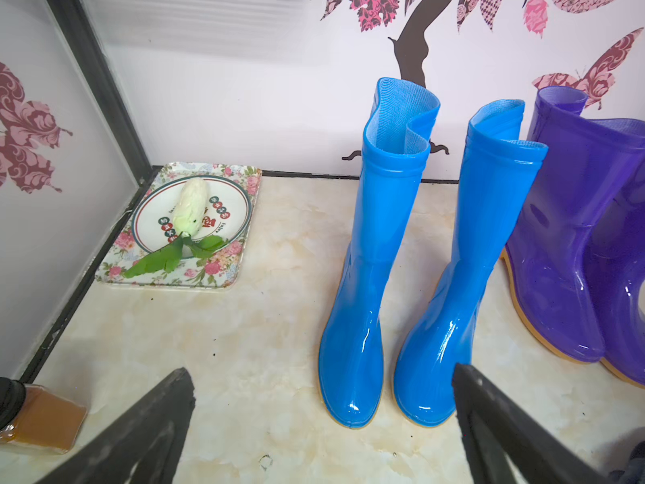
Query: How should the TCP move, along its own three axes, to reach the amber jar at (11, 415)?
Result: left 0.264 m, down 0.148 m, forward 0.079 m
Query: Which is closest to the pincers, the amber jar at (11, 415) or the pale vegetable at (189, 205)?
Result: amber jar
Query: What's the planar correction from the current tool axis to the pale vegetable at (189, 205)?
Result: left 0.221 m, down 0.084 m
